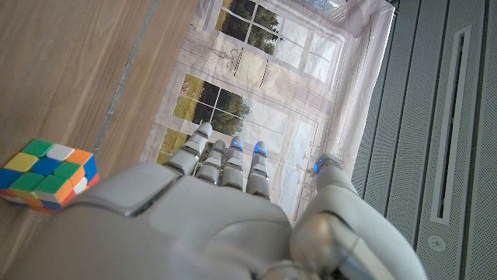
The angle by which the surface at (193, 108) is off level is 89°.
